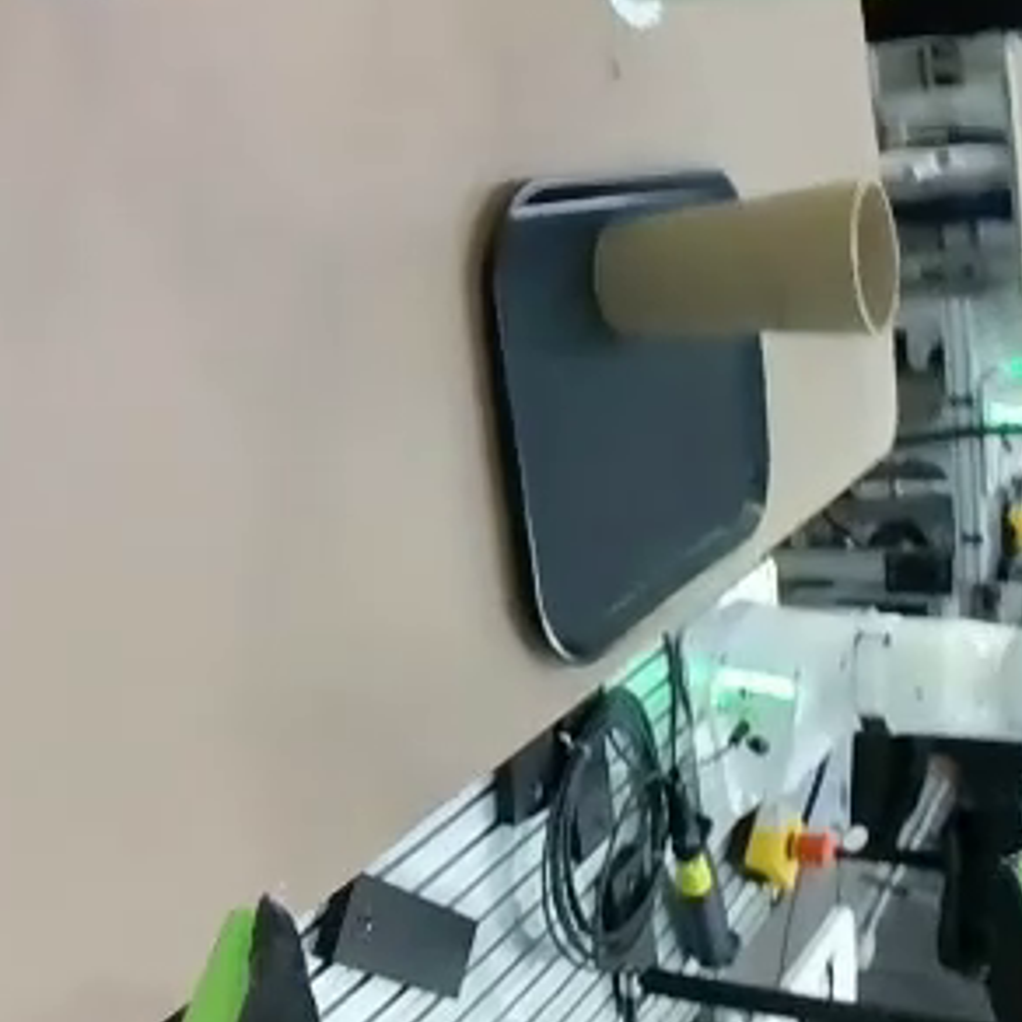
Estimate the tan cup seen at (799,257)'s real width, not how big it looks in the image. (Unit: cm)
I'd say 7 cm.
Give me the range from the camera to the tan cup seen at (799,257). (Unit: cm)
Estimated at 63 cm.
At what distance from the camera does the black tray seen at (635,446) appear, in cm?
Looks like 76 cm.
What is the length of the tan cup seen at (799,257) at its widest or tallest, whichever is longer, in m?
It measures roughly 0.17 m.
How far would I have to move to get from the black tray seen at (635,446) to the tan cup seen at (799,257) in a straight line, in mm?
approx 172 mm
